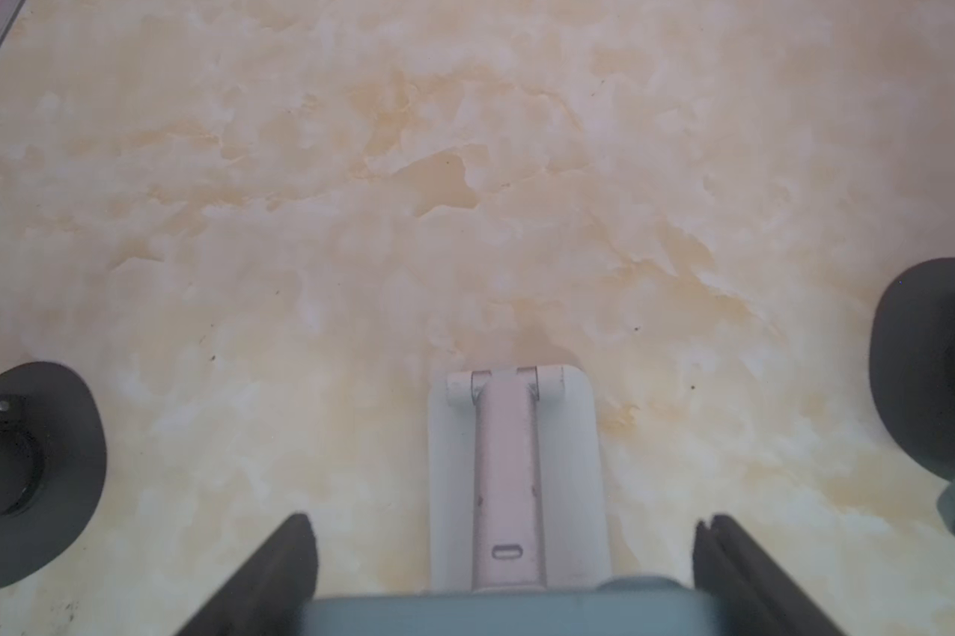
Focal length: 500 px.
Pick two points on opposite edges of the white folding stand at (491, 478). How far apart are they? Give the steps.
True size ~ 6.6 cm
Opposite edges: (430, 481), (602, 475)
Apparent size = sqrt((602 - 430)**2 + (481 - 475)**2) = 172 px
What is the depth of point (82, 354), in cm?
22.9
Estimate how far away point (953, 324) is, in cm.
19.6
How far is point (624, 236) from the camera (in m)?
0.219
